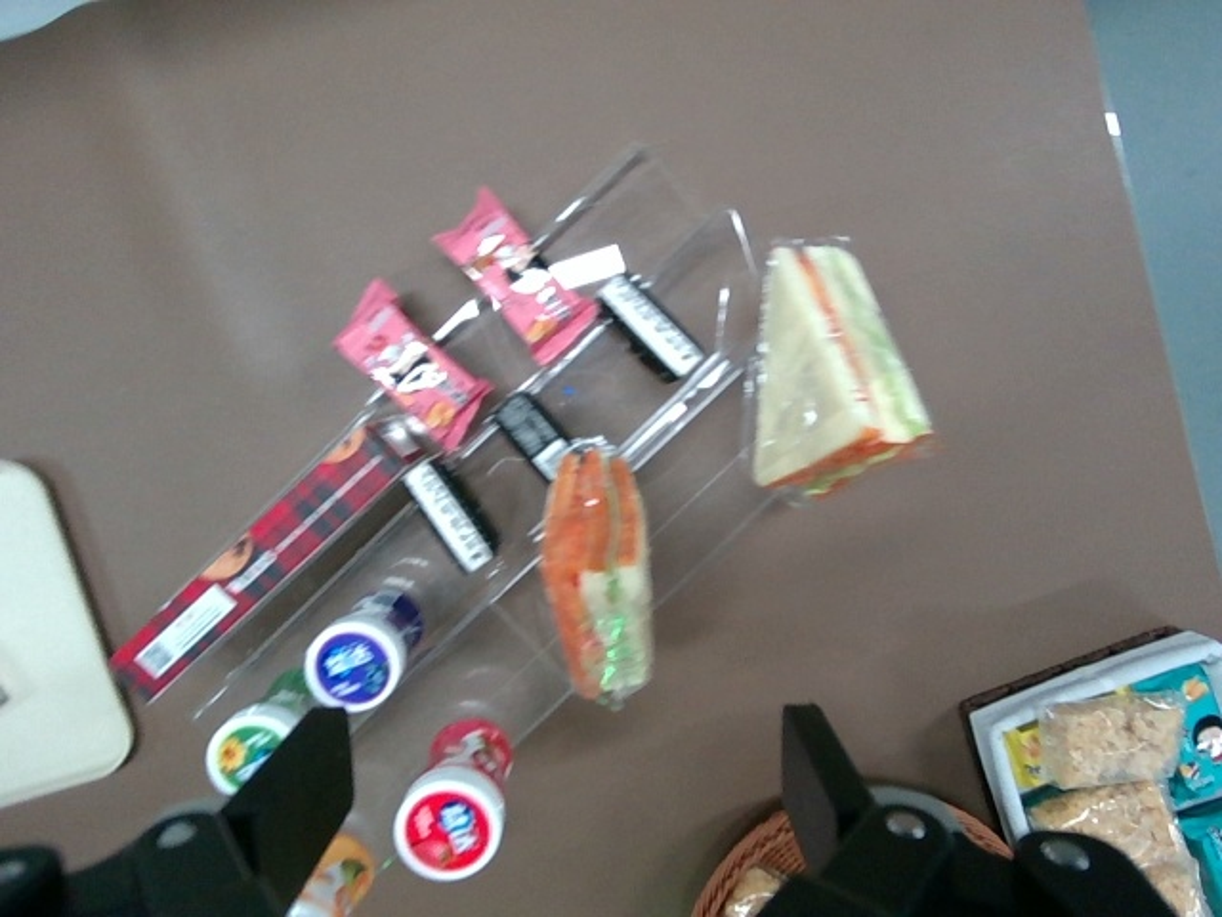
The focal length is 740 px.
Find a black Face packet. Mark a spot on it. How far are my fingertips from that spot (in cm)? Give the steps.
Where the fingertips would meet: pixel (573, 712), depth ≈ 15.5 cm
Black Face packet: pixel (652, 329), depth ≈ 44.9 cm
Ahead = object depth − fingertip depth = 44.9 − 15.5 = 29.4 cm
Right of the fingertips ≈ 3.0 cm
Down from the fingertips ≈ -13.2 cm
Distance = √(ahead² + right² + down²) = √(29.4² + 3.0² + (-13.2)²) = 32.4 cm
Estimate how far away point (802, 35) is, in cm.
57.6
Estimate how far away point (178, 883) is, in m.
0.084
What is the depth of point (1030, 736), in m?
0.575
